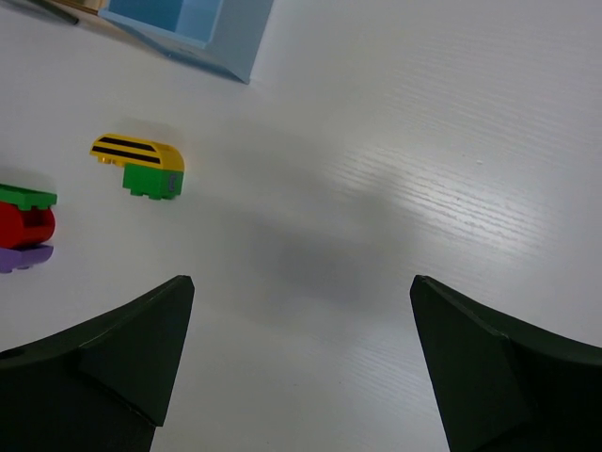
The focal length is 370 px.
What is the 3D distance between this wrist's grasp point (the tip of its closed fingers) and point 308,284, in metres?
0.143

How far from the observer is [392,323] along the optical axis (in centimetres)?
28.1

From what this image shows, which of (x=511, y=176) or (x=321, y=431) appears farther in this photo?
(x=321, y=431)

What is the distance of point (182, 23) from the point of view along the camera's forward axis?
286 millimetres

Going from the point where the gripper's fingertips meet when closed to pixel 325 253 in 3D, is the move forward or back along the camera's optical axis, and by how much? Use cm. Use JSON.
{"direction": "forward", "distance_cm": 13.7}

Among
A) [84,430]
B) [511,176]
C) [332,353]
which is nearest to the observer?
[84,430]

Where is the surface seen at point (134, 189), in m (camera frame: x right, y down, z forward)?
(-0.132, -0.031, 0.279)

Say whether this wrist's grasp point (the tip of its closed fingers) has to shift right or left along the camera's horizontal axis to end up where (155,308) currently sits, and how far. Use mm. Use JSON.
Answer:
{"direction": "left", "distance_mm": 43}

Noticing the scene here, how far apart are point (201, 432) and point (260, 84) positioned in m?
0.297

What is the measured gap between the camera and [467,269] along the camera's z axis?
0.267m

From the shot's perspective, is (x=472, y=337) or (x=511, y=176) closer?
(x=472, y=337)

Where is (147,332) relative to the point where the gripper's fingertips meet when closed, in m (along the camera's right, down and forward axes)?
(-0.043, 0.008, -0.044)

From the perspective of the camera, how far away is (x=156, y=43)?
9.88 inches

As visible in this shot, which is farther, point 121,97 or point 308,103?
point 121,97

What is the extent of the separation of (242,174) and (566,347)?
9.83 inches

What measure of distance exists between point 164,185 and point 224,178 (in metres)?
0.046

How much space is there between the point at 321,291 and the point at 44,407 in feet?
0.764

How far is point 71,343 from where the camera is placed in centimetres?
8.1

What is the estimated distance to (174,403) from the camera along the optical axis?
324 millimetres

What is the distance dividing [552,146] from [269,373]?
270 millimetres

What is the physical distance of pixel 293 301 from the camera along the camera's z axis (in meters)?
0.294

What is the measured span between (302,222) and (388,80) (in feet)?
0.397

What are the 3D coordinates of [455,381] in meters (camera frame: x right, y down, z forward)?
(0.043, 0.044, 0.107)

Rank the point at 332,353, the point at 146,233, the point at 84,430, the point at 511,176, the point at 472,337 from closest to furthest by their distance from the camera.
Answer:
the point at 84,430
the point at 472,337
the point at 511,176
the point at 332,353
the point at 146,233

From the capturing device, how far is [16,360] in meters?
0.069

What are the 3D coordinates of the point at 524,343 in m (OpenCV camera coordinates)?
(0.047, 0.024, 0.079)

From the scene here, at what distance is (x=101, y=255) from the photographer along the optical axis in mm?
323
